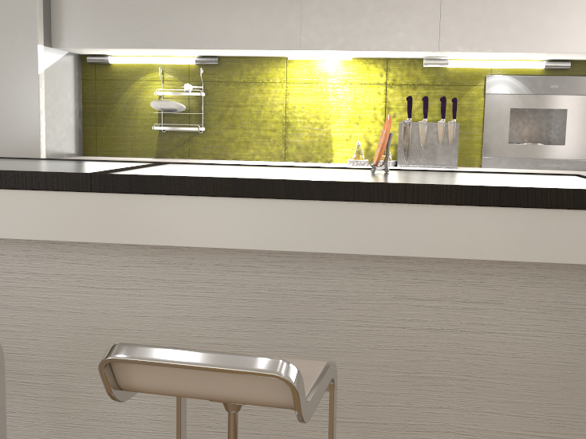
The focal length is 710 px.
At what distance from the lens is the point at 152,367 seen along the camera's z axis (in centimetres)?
138

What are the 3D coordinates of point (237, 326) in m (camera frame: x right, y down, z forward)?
(-0.17, 0.33, 2.20)

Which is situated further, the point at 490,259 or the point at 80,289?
the point at 80,289

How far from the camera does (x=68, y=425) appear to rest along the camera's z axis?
232cm

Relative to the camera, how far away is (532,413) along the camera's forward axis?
82.5 inches

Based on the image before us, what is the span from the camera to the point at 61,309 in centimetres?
227

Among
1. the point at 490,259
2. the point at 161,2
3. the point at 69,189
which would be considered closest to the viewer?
the point at 490,259

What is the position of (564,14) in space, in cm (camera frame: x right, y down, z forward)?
(122, -92, 313)

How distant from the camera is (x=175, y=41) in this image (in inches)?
134

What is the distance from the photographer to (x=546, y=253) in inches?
72.1

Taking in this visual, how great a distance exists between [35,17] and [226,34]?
35.4 inches

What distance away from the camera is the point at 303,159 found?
12.2ft

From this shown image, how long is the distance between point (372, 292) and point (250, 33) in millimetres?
1704

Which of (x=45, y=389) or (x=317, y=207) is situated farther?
(x=45, y=389)

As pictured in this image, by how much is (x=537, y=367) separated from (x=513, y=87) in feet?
6.04

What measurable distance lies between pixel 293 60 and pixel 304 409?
2601 mm

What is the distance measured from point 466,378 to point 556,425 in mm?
298

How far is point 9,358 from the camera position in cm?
232

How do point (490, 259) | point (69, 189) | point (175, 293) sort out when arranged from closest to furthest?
point (490, 259) < point (69, 189) < point (175, 293)

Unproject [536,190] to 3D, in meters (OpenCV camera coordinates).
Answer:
(0.63, -0.07, 1.81)

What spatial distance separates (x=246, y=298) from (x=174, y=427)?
0.49m

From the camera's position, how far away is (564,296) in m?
2.04
